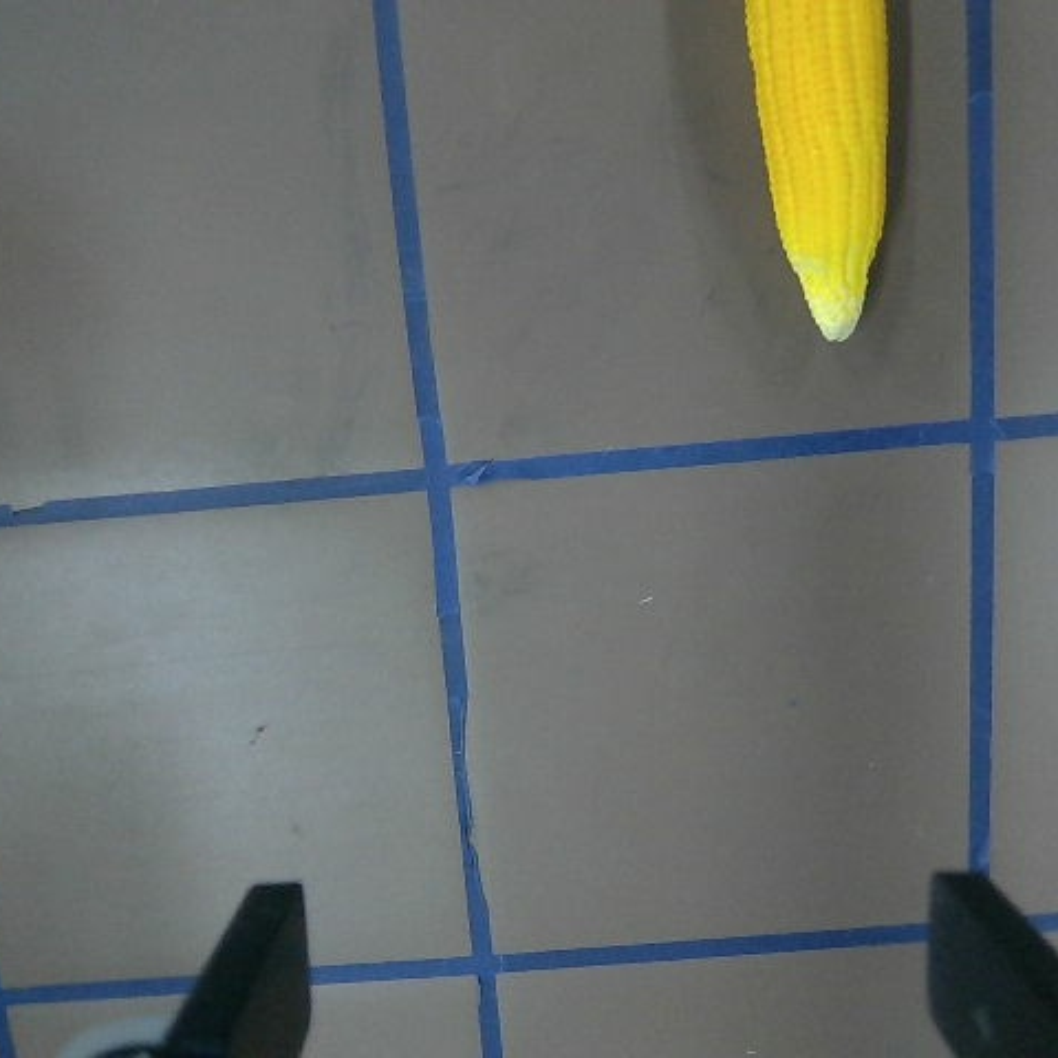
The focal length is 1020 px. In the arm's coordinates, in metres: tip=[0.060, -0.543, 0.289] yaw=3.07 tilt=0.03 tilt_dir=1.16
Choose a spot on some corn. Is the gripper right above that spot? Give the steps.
Corn: pixel (825, 133)
Where the gripper would land: (575, 574)
Error right in the picture ≈ 0.094 m
Error up in the picture ≈ 0.173 m
Picture right, in the arm's axes = (cos(yaw), sin(yaw)) = (cos(3.07), sin(3.07)) = (-0.997, 0.072)
Picture up, in the arm's axes = (-sin(yaw), cos(yaw)) = (-0.072, -0.997)
Move = error right × picture right + error up × picture up = 0.094 × (-0.997, 0.072) + 0.173 × (-0.072, -0.997) = (-0.106, -0.166) m
Target = tip + move = (0.060, -0.543) + (-0.106, -0.166) = (-0.046, -0.709) m
Distance to move = √((-0.106)² + (-0.166)²) = 0.197 m
Lined up (within 0.02 m)? 0.197 ≥ 0.02, so no
